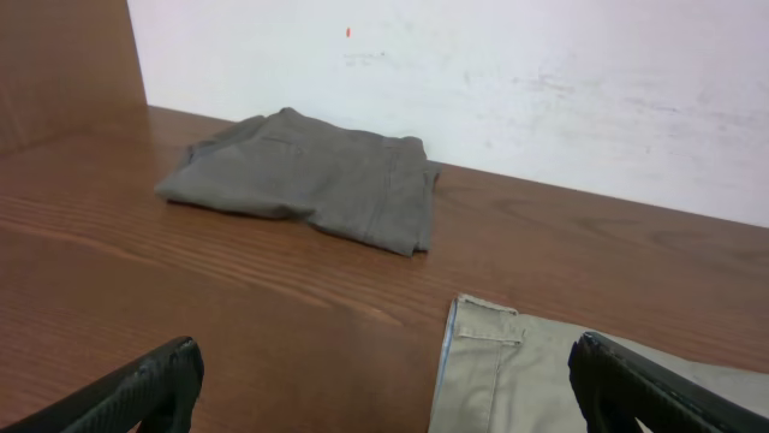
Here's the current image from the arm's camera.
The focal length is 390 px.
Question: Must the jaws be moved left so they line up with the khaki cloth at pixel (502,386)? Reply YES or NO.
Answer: NO

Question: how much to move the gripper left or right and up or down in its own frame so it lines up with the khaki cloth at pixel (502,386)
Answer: 0.078 m right, 0.144 m down.

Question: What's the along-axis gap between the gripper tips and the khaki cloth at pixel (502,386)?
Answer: 0.113 m.

